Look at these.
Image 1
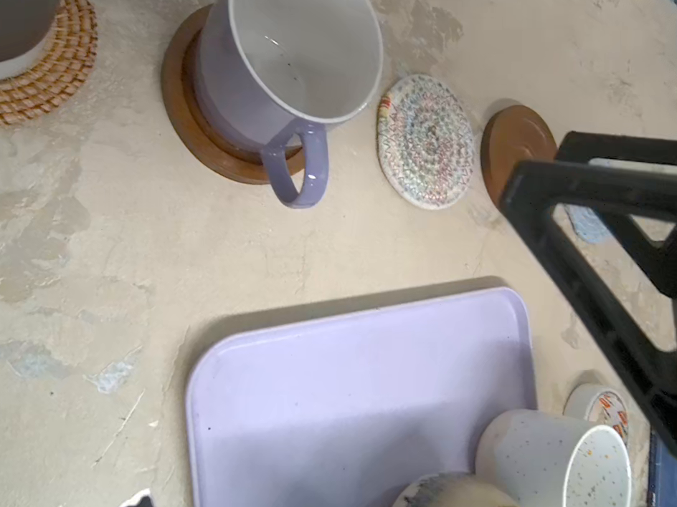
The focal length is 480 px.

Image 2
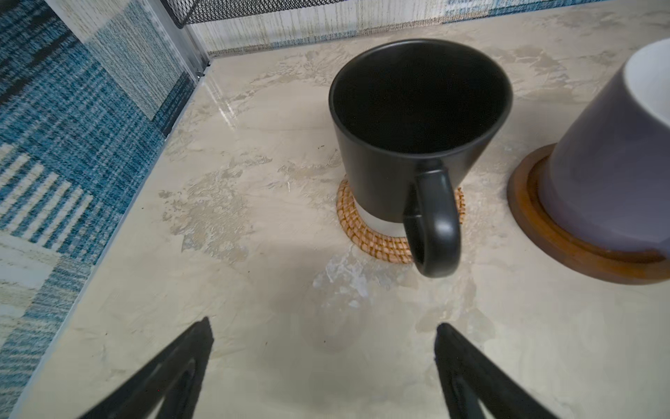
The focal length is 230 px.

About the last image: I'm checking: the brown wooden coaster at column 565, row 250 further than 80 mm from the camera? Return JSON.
{"answer": true}
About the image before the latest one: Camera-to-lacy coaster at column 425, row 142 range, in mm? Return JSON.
{"answer_mm": 396}
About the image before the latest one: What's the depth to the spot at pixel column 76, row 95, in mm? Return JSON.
{"answer_mm": 281}
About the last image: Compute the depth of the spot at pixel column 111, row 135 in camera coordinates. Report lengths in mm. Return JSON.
{"answer_mm": 315}
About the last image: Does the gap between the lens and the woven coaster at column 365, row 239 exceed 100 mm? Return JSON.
{"answer": true}
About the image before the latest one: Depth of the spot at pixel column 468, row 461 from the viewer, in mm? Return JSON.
{"answer_mm": 396}
